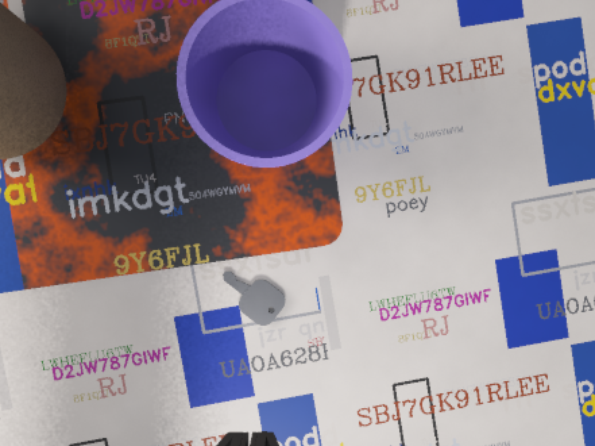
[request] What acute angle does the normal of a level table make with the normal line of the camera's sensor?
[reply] Around 4°.
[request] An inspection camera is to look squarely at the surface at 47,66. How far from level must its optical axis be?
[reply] Around 3°.
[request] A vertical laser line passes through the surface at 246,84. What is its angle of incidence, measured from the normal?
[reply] Around 0°.
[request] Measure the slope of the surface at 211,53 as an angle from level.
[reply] Around 83°.
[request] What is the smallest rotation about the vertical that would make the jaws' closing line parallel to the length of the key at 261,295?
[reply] Around 39°.
